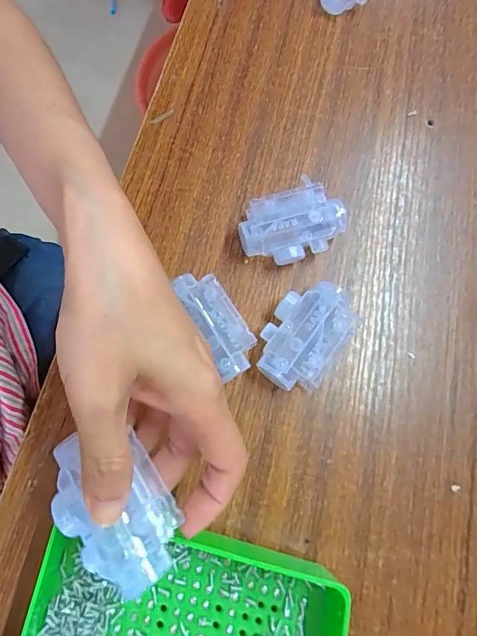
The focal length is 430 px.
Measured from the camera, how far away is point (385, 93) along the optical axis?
336mm

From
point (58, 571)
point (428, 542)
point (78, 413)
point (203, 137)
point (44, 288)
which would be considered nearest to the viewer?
point (78, 413)

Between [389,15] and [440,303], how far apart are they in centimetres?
24.8

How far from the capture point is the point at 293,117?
0.327 meters

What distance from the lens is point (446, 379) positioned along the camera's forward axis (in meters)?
0.302

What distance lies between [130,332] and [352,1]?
355 mm

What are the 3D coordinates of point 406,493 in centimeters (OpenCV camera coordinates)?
(9.5, 9.7, 28.7)

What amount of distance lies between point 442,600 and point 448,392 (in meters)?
0.109

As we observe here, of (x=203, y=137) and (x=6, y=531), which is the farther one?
(x=203, y=137)

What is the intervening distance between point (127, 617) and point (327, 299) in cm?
20.4

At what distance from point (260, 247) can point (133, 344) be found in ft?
0.475

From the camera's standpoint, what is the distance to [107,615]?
0.248 m

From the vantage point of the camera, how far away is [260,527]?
0.279 metres

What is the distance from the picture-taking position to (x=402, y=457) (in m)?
0.290

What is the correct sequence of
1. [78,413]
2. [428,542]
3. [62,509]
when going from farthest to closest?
1. [428,542]
2. [62,509]
3. [78,413]

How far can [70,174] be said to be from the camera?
174 mm

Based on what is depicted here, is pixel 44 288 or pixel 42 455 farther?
pixel 44 288

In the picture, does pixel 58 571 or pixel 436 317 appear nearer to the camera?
pixel 58 571

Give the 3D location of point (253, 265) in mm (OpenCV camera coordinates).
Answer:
(9, -40, 306)

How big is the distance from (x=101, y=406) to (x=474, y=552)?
233 millimetres

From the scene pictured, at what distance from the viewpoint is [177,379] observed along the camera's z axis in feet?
0.601

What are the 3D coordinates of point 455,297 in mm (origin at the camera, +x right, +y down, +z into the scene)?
(143, -18, 312)

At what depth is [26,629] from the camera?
24.4 cm
